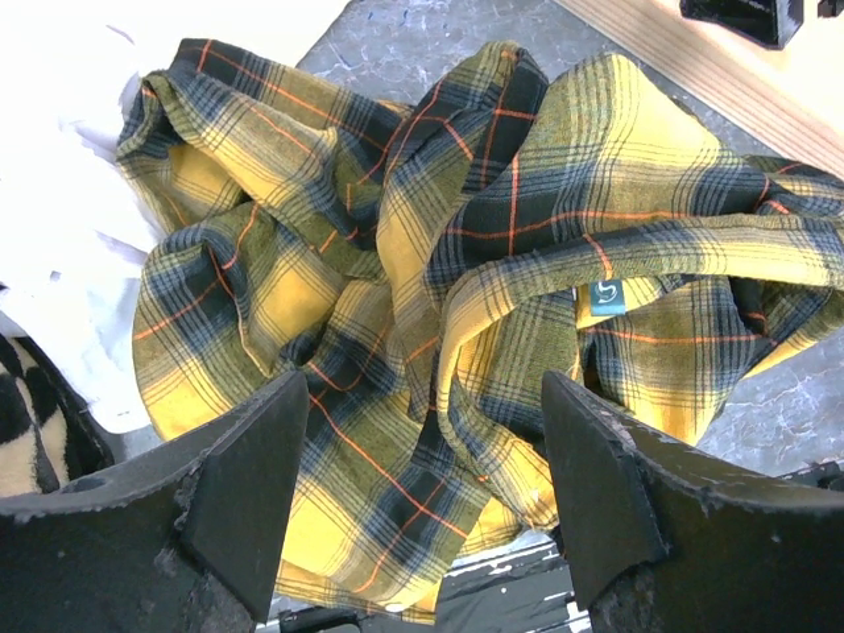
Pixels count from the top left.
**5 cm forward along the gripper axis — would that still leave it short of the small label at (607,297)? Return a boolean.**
true

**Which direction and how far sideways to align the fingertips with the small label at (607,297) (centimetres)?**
right by 8.1 cm

